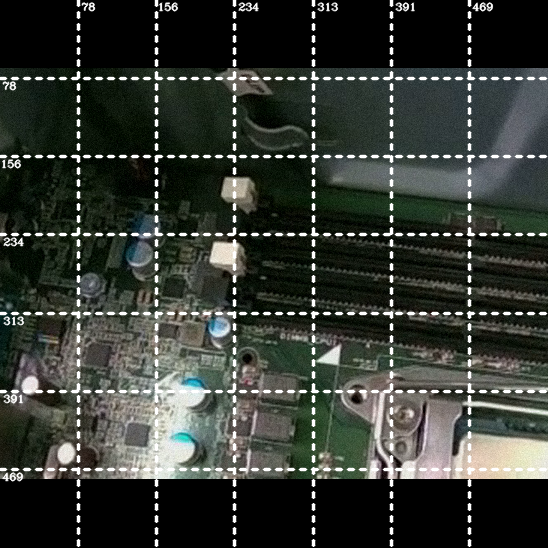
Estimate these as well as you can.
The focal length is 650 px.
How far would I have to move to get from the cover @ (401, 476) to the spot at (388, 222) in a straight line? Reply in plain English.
roughly 74 millimetres
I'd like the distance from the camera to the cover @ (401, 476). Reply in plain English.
I'd estimate 164 millimetres.
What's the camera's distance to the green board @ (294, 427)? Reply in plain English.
I'd say 175 millimetres.
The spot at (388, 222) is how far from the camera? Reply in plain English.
Depth: 195 millimetres.
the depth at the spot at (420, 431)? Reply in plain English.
Its depth is about 169 millimetres.
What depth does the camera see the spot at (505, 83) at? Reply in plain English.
Roughly 156 millimetres from the viewpoint.
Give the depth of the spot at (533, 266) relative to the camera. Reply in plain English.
I'd estimate 187 millimetres.
